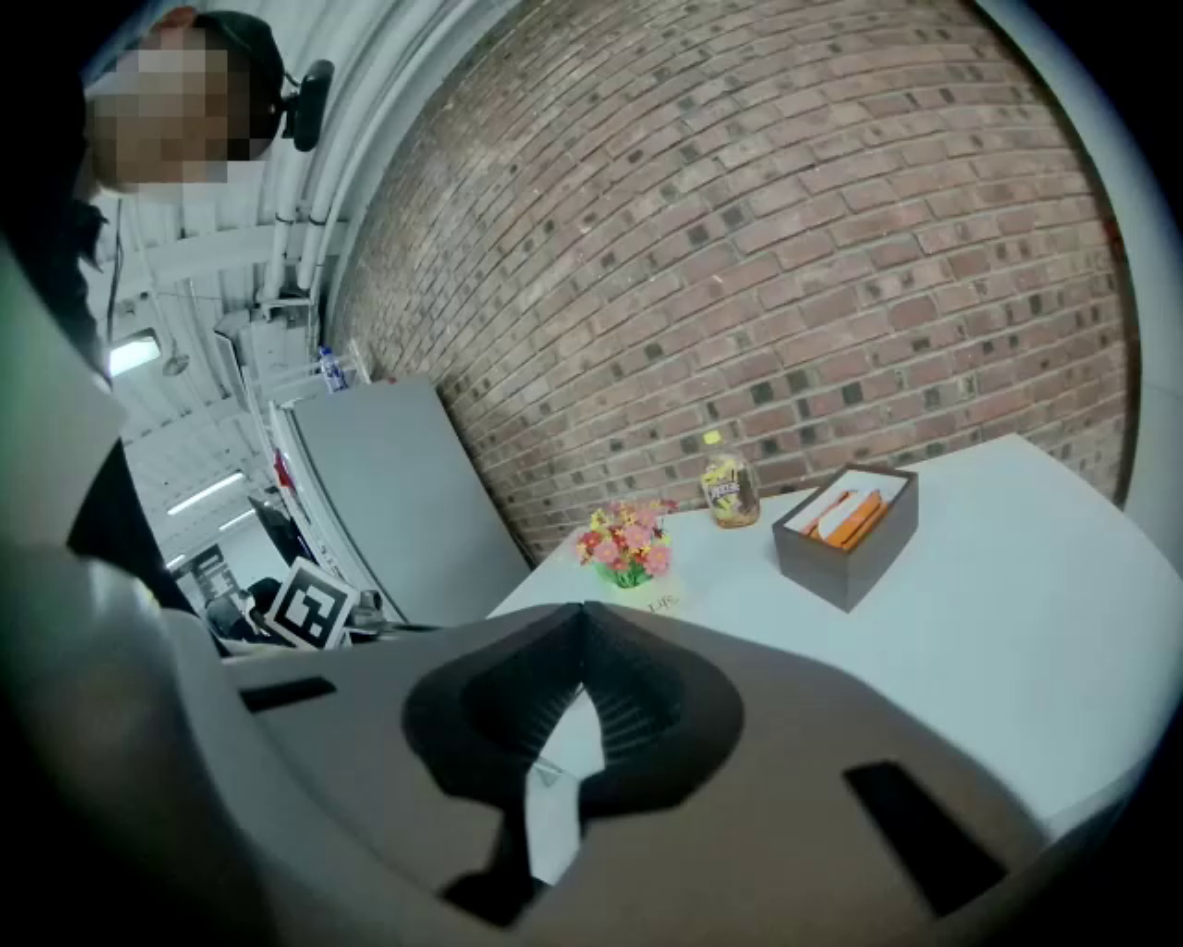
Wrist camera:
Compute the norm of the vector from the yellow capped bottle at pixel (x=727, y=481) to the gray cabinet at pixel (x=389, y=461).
Roughly 969 millimetres
